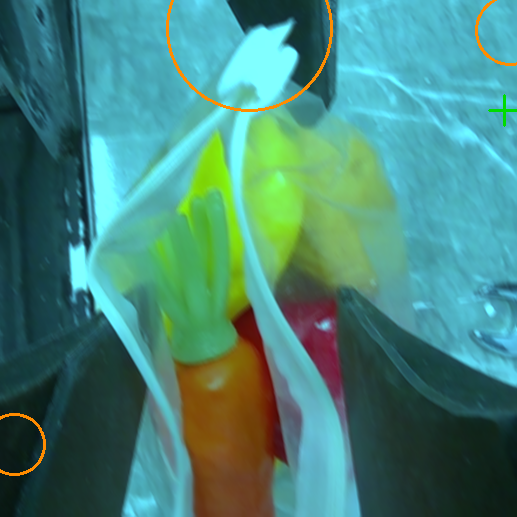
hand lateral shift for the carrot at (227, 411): 0.4 centimeters left.
